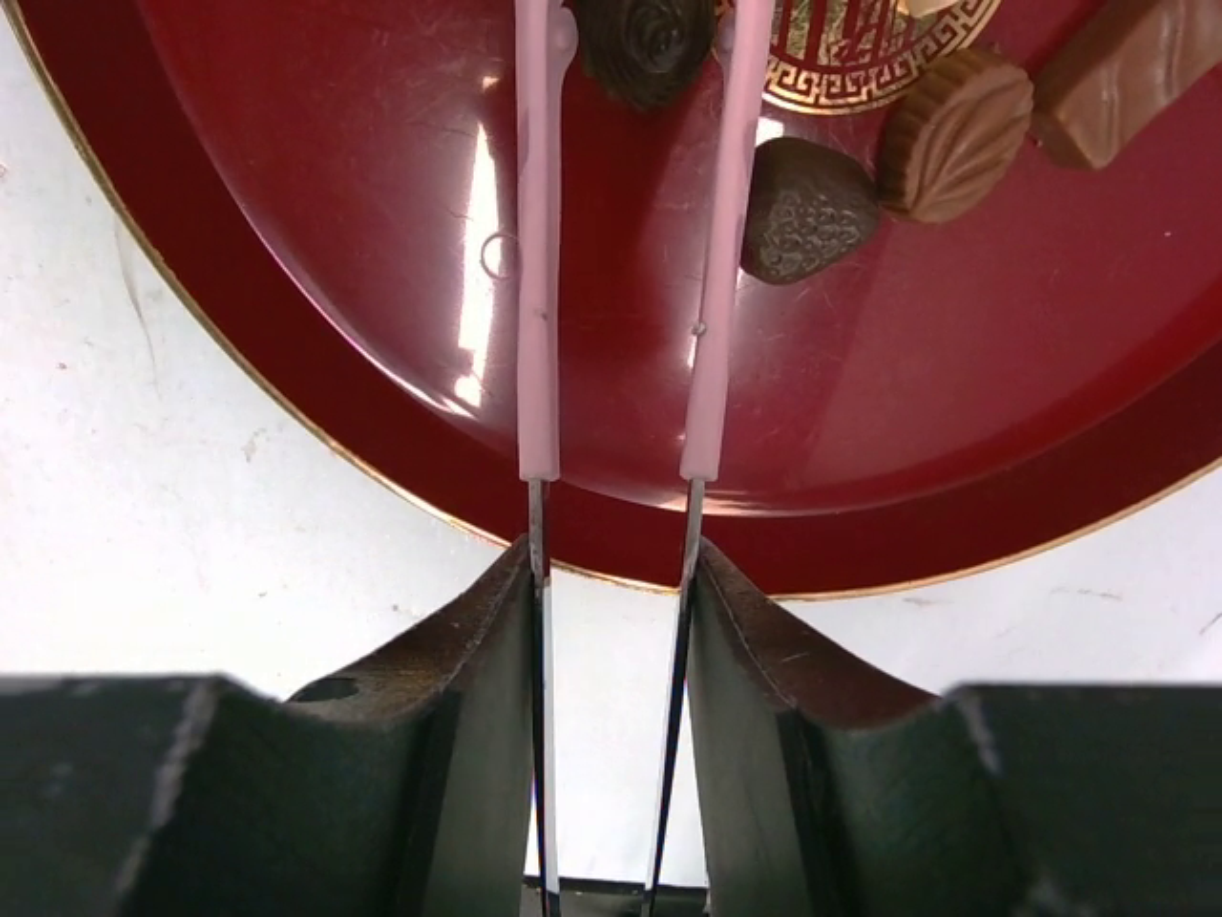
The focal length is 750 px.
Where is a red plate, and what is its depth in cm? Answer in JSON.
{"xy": [999, 381], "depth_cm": 19.4}
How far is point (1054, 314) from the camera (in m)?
0.185
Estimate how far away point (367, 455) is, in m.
0.171
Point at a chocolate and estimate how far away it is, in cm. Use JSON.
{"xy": [812, 209], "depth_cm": 15.2}
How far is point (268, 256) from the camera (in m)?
0.167
